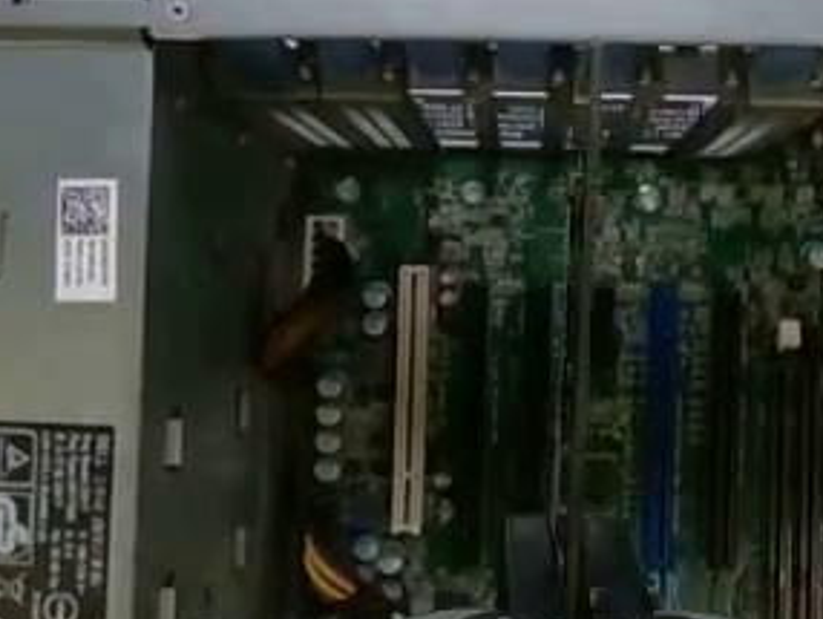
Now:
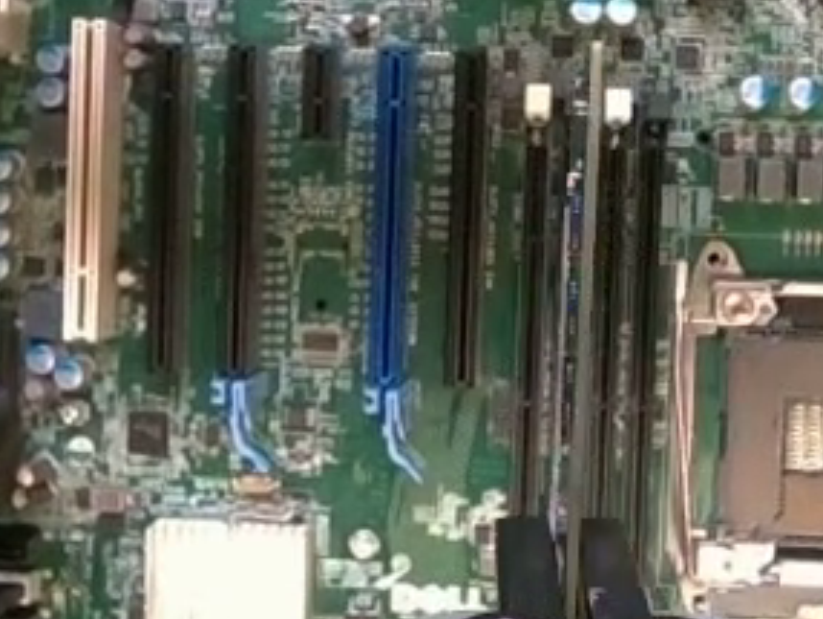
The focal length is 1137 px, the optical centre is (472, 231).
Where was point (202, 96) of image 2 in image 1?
[497, 323]
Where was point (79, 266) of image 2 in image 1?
[405, 470]
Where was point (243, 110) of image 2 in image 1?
[540, 339]
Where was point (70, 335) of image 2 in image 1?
[397, 529]
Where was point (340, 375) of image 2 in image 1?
hidden
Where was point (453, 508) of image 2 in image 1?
out of view
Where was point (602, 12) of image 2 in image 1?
out of view
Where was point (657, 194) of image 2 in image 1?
out of view
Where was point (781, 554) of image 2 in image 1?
out of view
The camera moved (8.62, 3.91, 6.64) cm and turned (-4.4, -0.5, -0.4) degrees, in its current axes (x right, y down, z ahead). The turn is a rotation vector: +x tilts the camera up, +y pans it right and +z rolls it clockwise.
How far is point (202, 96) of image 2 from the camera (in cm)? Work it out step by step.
Match in image 1: (497, 323)
Lens distortion: small
With the camera's turn undone = (497, 323) rotated by (4.4, 0.5, 0.4) degrees = (506, 236)
Disparity in x = 506 - 202 = 304 px
Pixels from centre = 506 - 472 = 34 px
Depth = (focal length · move right - pixels from centre · move ahead) / disparity = (1137 · 8.62 - 34 · 6.64) / 304 = (9800.94 - 225.76) / 304 = 9575.18 / 304 = 31.5 cm
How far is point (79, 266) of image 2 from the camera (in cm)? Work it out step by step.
Match in image 1: (405, 470)
Lens distortion: small
With the camera's turn undone = (405, 470) rotated by (4.4, 0.5, 0.4) degrees = (414, 380)
Disparity in x = 414 - 79 = 335 px
Pixels from centre = 414 - 472 = -58 px
Depth = (focal length · move right - pixels from centre · move ahead) / disparity = (1137 · 8.62 - (-58) · 6.64) / 335 = (9800.94 - (-385.12)) / 335 = 10186.06 / 335 = 30.4 cm
